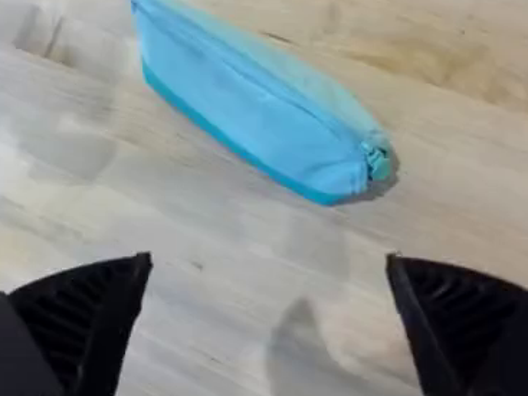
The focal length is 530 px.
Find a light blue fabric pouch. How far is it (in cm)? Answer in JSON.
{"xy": [272, 107], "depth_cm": 36.9}
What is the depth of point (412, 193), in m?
0.417
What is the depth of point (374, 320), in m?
0.405
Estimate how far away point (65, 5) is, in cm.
51.8
